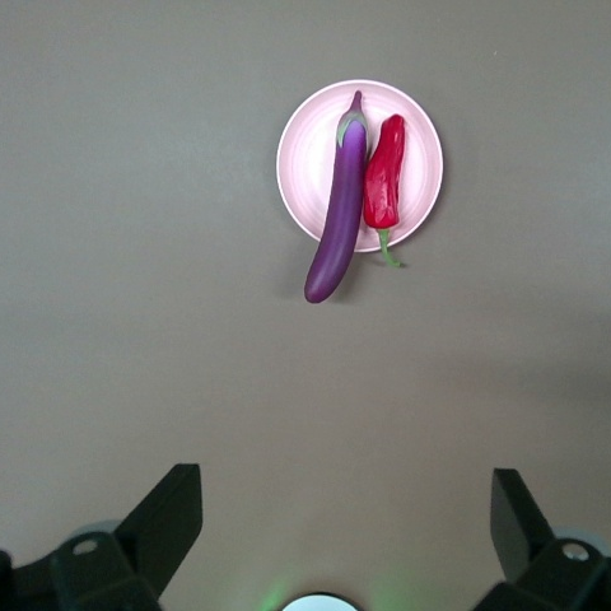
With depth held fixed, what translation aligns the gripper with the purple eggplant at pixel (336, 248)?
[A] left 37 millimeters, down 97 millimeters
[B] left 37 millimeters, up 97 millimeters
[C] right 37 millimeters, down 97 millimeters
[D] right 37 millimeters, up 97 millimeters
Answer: B
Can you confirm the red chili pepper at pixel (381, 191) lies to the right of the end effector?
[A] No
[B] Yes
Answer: B
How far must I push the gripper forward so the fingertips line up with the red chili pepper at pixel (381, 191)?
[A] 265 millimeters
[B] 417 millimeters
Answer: B
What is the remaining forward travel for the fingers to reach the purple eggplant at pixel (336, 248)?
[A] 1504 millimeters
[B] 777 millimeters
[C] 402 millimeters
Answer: C
